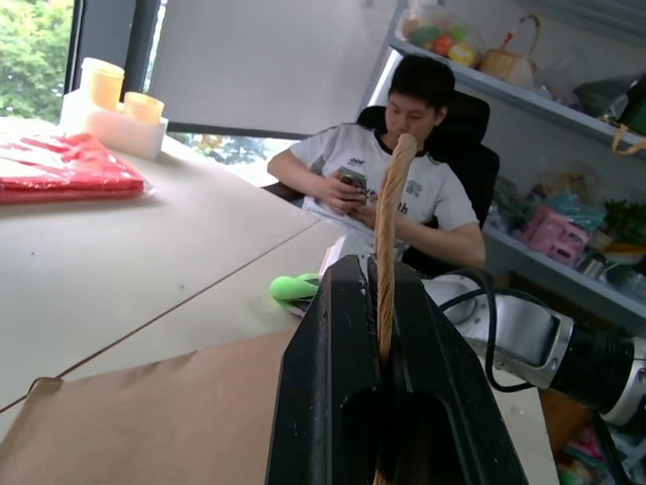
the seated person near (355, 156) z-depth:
115.0 cm
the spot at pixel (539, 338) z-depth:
31.7 cm
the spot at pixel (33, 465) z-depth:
20.1 cm
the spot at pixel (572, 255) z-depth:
135.5 cm
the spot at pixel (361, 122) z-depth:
124.4 cm
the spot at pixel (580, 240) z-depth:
133.9 cm
